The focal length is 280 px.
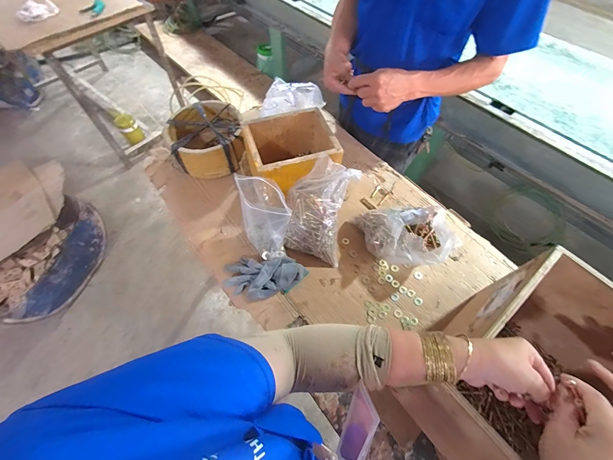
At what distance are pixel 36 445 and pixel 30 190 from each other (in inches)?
79.42

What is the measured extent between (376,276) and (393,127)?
449mm

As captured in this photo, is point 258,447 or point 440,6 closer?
point 258,447

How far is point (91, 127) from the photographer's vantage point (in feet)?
6.997

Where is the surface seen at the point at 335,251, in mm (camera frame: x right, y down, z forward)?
(71, 54, 682)

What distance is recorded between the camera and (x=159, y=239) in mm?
1646

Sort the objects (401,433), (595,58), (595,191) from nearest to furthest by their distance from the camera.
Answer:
(401,433)
(595,191)
(595,58)

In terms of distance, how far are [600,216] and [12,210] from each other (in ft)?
9.771

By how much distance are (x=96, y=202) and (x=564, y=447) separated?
229.2 cm

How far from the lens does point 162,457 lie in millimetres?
157

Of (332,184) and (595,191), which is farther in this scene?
(595,191)

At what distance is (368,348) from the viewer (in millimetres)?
320

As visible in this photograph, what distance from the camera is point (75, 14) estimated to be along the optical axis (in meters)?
1.386

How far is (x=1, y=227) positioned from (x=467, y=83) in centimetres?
217.9

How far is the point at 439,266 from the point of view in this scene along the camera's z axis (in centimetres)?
70.0

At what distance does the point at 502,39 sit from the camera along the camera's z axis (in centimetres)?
61.3

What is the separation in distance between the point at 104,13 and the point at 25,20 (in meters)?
0.368

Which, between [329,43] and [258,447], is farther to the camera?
[329,43]

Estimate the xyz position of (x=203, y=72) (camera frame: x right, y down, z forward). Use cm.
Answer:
(-86.6, -131.6, 231.1)

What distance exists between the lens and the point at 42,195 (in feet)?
4.961

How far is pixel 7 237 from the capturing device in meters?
1.399

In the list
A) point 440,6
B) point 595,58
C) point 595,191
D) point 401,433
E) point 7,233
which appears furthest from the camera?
point 595,58

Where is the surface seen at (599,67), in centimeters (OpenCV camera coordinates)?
(174.3, -96.7, 164.0)
